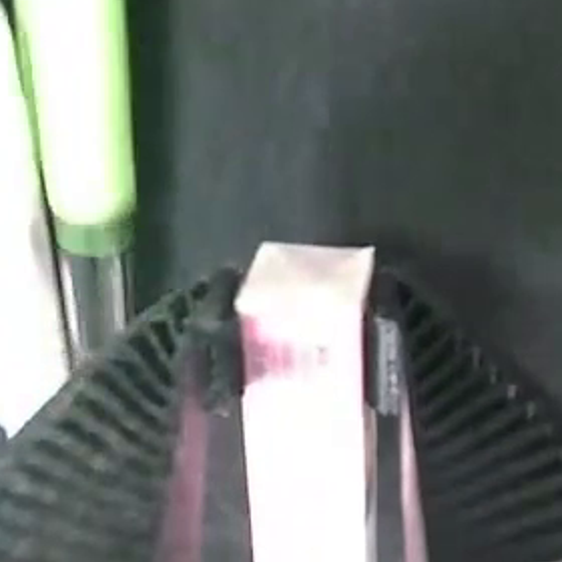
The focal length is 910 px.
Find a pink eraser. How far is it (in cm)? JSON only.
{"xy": [302, 302], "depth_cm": 12.5}
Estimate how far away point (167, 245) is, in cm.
14.7
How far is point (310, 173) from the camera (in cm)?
13.8
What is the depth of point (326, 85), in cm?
13.0
